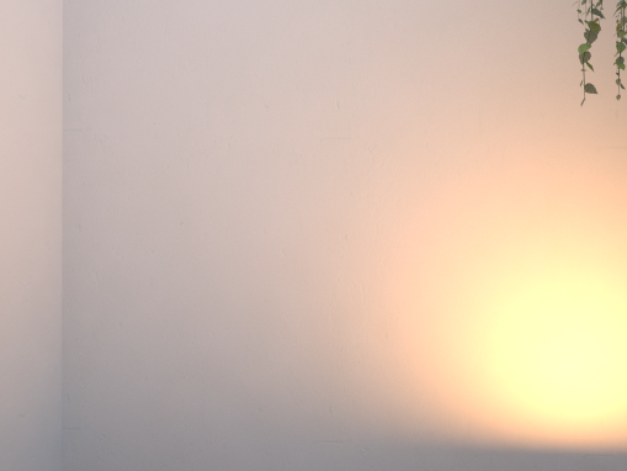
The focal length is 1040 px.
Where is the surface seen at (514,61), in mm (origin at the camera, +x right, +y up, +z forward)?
(536, 485, 2848)

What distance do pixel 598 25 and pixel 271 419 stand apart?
1496 mm

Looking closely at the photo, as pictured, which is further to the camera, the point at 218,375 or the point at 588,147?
the point at 218,375

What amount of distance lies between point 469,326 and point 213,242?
0.79m

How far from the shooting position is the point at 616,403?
2.82 m

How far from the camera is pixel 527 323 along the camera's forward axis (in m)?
2.89

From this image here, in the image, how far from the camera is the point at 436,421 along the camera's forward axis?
3000mm

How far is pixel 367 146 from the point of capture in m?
3.01

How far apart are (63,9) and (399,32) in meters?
0.98

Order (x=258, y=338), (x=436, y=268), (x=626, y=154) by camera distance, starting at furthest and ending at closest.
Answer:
1. (x=258, y=338)
2. (x=436, y=268)
3. (x=626, y=154)

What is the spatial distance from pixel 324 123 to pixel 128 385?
3.16 ft

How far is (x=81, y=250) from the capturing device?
333 cm

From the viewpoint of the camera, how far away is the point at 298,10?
3.05 metres

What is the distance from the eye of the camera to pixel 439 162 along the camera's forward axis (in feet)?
9.66

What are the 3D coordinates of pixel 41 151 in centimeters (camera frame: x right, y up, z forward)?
(-73, 24, 323)

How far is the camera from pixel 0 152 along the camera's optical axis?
3071 mm

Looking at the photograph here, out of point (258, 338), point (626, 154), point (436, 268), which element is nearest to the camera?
point (626, 154)

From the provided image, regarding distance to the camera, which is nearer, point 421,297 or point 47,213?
point 421,297

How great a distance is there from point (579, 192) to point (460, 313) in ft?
1.58

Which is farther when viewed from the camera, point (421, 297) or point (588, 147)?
point (421, 297)

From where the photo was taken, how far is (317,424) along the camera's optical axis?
3124 mm

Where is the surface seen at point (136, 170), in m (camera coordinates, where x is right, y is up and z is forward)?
(-0.49, 0.19, 3.25)

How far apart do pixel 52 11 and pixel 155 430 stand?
1236 mm
